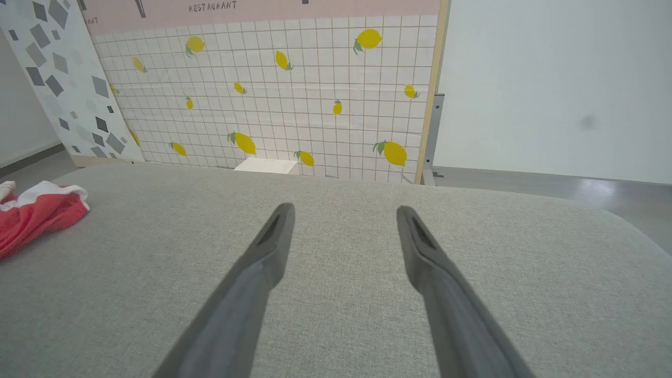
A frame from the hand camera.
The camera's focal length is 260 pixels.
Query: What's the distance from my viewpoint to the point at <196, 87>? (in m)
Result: I'd say 0.945 metres.
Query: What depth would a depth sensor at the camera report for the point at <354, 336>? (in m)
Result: I'd say 0.217 metres.
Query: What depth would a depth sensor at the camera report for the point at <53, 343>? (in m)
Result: 0.217 metres, roughly.
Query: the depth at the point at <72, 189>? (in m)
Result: Around 0.359 metres.
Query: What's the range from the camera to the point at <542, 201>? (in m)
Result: That's 0.390 metres.
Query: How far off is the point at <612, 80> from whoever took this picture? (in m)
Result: Somewhere near 0.786 metres.
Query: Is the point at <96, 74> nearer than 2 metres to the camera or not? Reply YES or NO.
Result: YES
